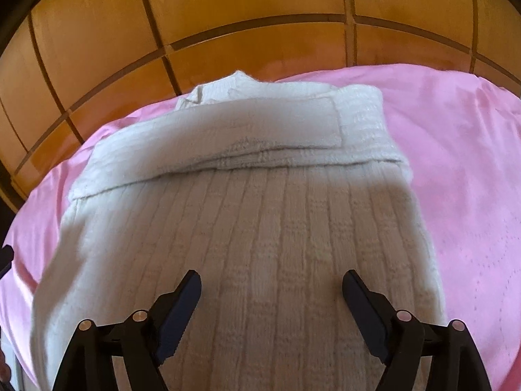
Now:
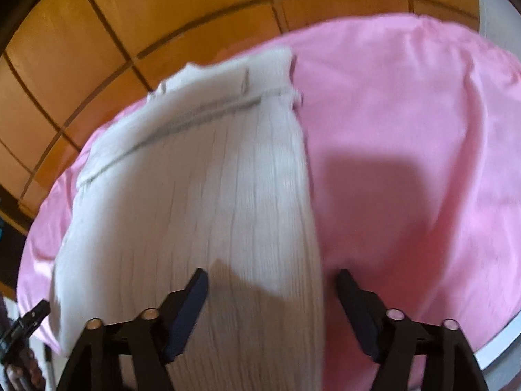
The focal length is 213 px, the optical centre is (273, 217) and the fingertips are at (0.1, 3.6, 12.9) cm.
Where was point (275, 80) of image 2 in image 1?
[383, 138]
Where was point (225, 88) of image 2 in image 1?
[310, 127]
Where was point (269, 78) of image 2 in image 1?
[374, 133]
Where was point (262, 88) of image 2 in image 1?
[369, 146]
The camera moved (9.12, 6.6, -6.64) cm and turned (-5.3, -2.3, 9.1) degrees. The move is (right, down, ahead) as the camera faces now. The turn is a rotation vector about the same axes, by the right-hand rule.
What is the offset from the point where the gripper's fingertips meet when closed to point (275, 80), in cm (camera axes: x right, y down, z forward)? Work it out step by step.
Same point in image 1: (383, 138)
Lens distortion: too large to triangulate
Depth by eye ≈ 22.8 cm
Right of the camera ≈ 0.3 cm
Down from the camera ≈ -17.4 cm
Offset = (right, down, depth) − fingertips = (0.3, -17.4, 22.8) − (0.1, 3.6, 12.9) = (0.2, -21.0, 9.9) cm
Is that point where the fingertips would close? no
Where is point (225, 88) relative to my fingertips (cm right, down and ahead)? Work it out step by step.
Same point in image 1: (310, 127)
Lens distortion: too large to triangulate
Depth by eye ≈ 24.5 cm
Right of the camera ≈ -6.5 cm
Down from the camera ≈ -17.5 cm
Offset = (right, down, depth) − fingertips = (-6.5, -17.5, 24.5) − (0.1, 3.6, 12.9) = (-6.6, -21.1, 11.6) cm
Is that point where the fingertips would close? no
